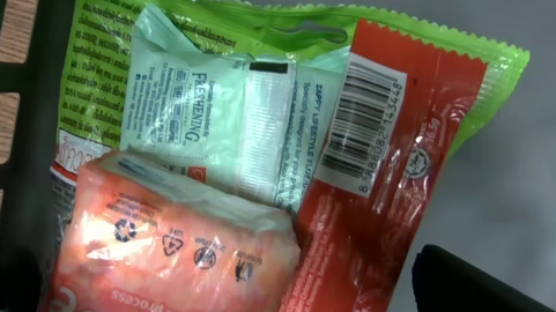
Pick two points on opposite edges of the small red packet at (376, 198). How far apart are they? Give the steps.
Real span ≈ 3.2 cm
Edges: (314, 178), (422, 214)
Span in pixels = √((422 − 314)² + (214 − 178)²) = 114 px
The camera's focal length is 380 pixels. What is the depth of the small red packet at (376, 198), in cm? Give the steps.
Distance = focal length × real span / span in pixels = 380 × 3.2 / 114 = 10.7 cm
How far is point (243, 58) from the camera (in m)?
0.112
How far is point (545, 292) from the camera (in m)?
0.146
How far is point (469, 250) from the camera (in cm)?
14.7
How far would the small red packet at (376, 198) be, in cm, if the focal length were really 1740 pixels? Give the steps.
Distance = focal length × real span / span in pixels = 1740 × 3.2 / 114 = 48.8 cm
